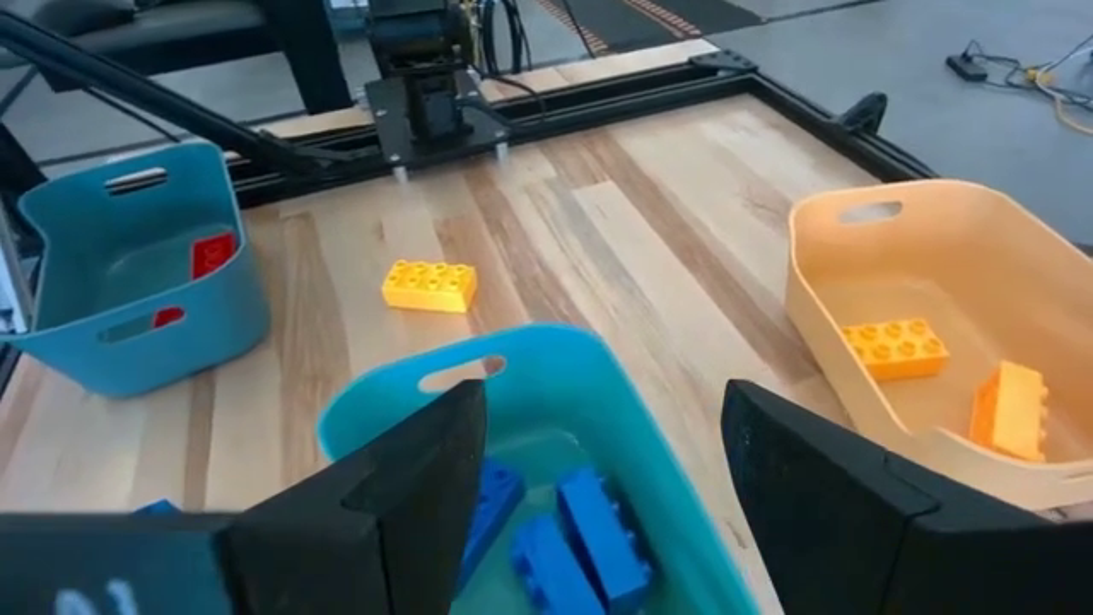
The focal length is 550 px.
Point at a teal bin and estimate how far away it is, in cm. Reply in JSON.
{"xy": [120, 233], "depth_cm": 46.4}
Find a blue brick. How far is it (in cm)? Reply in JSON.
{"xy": [499, 480], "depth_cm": 28.9}
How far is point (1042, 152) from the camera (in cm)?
215.7
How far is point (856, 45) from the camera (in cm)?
298.8
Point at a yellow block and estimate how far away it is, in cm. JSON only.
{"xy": [434, 287], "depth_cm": 40.4}
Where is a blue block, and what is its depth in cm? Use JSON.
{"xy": [620, 574], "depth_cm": 24.3}
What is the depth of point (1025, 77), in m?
2.608
